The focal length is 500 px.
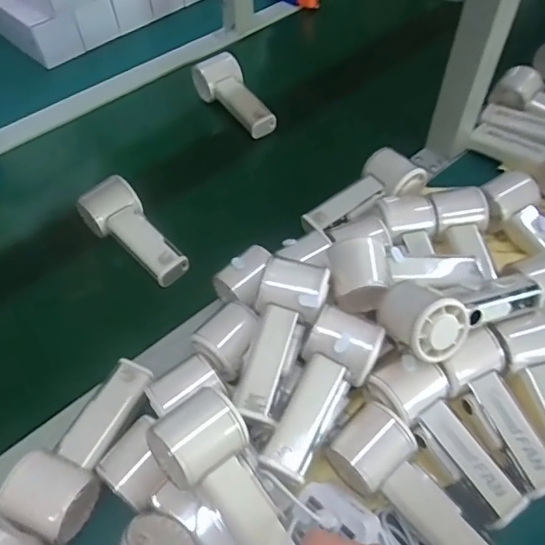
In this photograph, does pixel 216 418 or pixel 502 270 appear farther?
pixel 502 270

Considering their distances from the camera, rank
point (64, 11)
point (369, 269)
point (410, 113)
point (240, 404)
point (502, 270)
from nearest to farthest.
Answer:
point (240, 404)
point (369, 269)
point (502, 270)
point (410, 113)
point (64, 11)

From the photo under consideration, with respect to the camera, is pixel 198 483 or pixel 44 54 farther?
pixel 44 54

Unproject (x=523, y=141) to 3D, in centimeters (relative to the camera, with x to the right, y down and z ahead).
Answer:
(32.5, -17.0, 65.5)

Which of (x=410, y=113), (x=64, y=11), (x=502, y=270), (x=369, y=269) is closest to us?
(x=369, y=269)

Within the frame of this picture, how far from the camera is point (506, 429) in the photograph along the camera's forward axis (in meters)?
0.432

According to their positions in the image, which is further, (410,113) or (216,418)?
(410,113)

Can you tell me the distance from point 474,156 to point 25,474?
2.103 feet

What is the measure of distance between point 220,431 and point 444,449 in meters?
0.192

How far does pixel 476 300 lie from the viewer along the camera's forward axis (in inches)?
17.86

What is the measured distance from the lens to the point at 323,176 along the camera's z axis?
0.792 m

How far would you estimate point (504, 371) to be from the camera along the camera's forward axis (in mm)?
456

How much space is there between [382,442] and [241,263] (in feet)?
0.700

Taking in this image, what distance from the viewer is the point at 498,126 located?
690 mm

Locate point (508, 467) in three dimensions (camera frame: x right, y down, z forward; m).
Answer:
(0.198, 0.163, 0.424)

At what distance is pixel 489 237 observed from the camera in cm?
60.0

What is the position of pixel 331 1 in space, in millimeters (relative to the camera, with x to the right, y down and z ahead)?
(147, -674, 1256)

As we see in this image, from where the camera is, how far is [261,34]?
1028 mm

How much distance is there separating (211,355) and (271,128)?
0.390 meters

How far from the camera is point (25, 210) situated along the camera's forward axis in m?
1.095

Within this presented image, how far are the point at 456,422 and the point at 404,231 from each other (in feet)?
0.681

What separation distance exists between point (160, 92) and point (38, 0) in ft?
0.740

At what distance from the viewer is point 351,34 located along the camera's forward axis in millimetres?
1285
